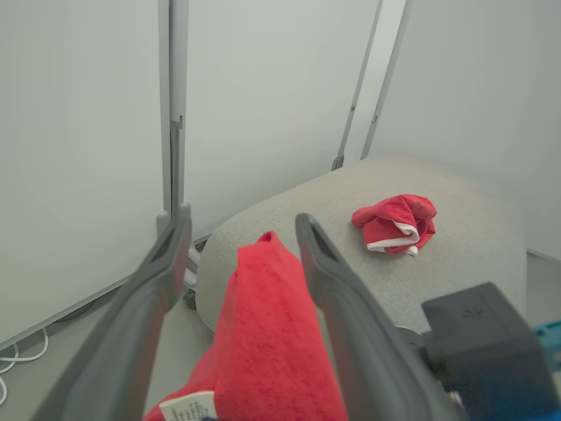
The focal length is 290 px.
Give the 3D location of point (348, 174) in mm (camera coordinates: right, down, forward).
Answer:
(220, -118, 952)

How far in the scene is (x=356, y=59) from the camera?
134.3 centimetres

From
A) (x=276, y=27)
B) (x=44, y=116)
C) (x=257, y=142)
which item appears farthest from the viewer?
(x=257, y=142)

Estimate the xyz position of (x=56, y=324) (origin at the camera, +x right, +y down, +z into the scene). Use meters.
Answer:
(-0.587, 0.301, 0.690)

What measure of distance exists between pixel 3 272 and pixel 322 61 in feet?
3.914

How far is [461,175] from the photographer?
3.779 feet

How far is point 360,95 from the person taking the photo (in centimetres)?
146.4

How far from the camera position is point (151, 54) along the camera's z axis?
1.920 feet

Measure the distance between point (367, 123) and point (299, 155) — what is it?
45.0cm

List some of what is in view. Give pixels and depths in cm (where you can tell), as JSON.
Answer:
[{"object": "seat", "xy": [463, 275], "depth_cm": 53.6}, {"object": "cloth", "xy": [264, 327]}]

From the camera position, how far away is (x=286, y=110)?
1071 millimetres

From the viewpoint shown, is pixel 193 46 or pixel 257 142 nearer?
pixel 193 46

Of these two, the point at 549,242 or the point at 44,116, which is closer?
the point at 44,116

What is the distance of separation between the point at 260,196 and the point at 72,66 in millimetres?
796

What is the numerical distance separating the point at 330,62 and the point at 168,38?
76.4cm

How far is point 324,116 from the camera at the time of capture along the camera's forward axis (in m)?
1.328

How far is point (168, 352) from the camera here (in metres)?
0.690

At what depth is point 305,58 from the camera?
1029 millimetres
